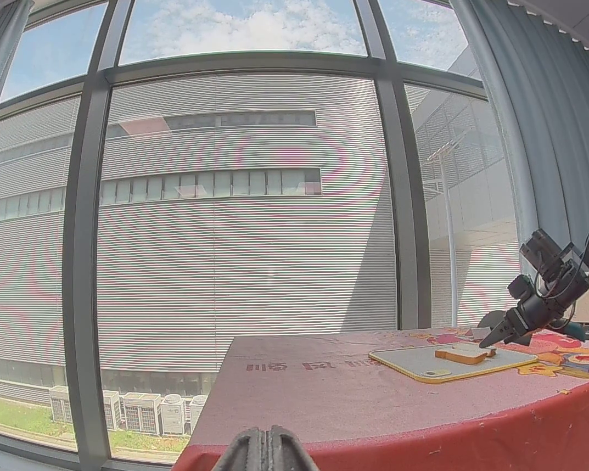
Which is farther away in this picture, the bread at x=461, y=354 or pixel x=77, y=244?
pixel x=77, y=244

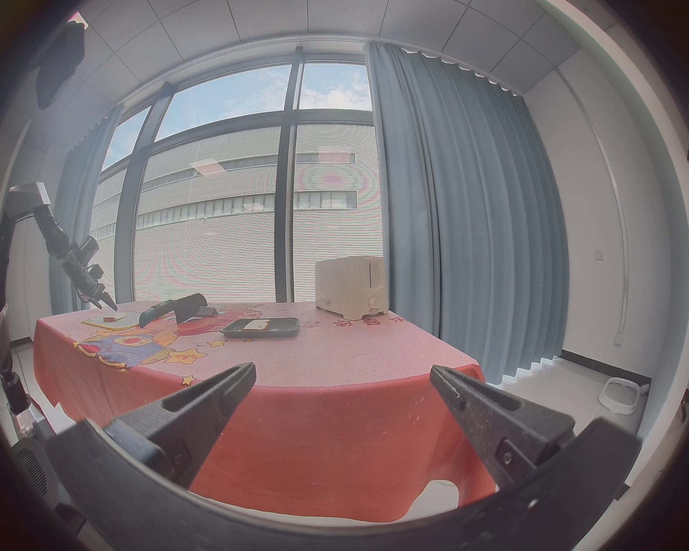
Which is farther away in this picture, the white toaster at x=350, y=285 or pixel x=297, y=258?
pixel x=297, y=258

